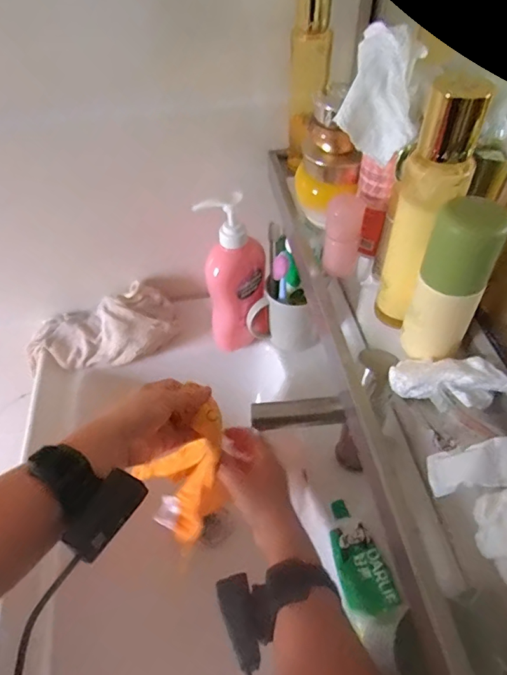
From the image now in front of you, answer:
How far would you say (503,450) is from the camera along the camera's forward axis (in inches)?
11.39

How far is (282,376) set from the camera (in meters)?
0.691

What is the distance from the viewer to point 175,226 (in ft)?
3.320

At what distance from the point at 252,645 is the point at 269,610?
29 mm

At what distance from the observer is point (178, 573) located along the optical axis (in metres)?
0.546

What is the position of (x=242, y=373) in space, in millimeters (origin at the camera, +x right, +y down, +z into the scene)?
(-17, 54, 698)

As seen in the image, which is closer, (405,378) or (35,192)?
(405,378)

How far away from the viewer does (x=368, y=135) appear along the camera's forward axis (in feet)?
1.123

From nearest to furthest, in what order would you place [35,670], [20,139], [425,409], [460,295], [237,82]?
[460,295]
[425,409]
[35,670]
[20,139]
[237,82]

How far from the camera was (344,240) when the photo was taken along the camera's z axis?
1.376 feet

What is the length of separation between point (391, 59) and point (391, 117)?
1.45 inches

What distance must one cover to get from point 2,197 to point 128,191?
0.755 ft

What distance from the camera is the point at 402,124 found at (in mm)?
333

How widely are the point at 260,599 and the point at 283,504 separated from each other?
9.2 cm

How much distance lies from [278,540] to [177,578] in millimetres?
159

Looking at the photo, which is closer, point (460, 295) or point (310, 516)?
point (460, 295)

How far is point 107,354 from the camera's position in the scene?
690 millimetres

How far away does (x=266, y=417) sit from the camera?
501mm

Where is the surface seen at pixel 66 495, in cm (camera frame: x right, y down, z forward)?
(-15.2, 12.8, 38.0)

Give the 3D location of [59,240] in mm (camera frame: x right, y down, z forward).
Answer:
(-405, -202, 977)

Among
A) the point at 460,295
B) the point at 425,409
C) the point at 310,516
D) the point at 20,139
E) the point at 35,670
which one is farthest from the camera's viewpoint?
the point at 20,139

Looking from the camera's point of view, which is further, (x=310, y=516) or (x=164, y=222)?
(x=164, y=222)

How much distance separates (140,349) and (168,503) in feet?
0.758
